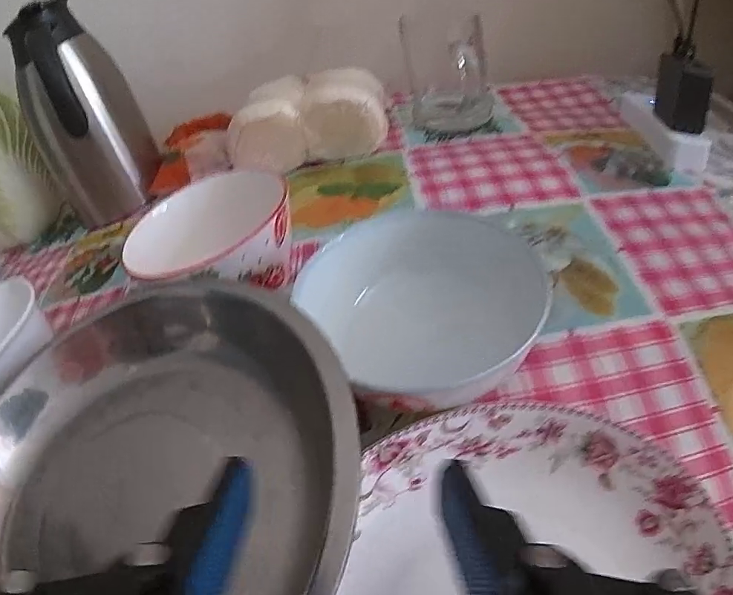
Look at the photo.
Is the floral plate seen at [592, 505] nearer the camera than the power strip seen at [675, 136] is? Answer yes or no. Yes.
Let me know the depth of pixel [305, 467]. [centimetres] 15.7
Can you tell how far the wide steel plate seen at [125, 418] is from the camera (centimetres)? 20.6
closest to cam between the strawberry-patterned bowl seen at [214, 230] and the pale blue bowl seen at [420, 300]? pale blue bowl
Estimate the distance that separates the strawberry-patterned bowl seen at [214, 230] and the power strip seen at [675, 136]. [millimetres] 387
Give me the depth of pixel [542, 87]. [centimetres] 47.2
